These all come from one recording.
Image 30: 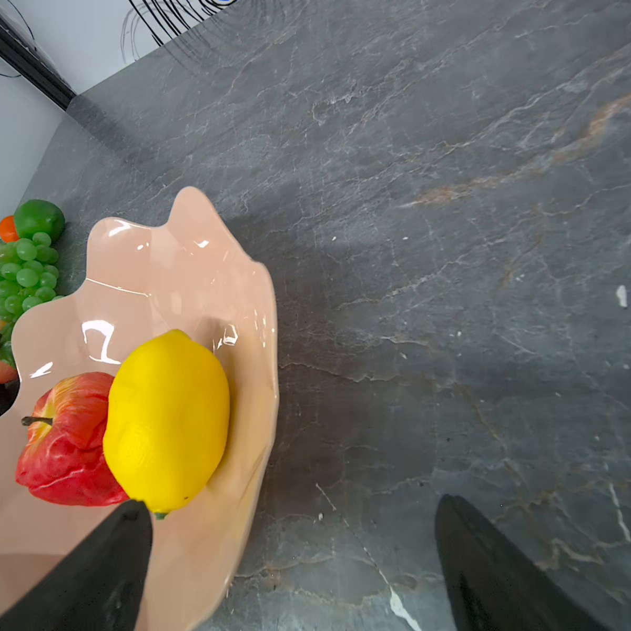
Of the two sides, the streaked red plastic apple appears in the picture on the left.
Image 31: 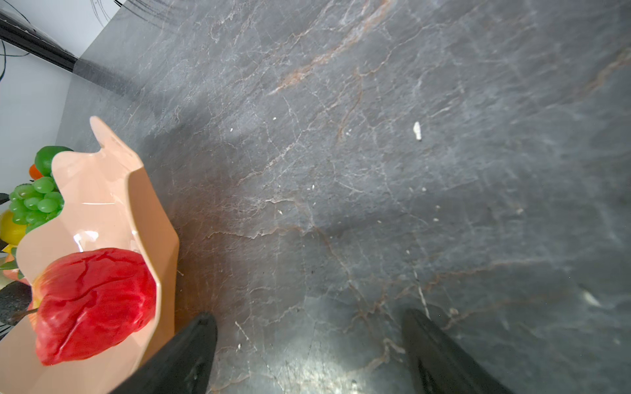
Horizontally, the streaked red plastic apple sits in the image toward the left.
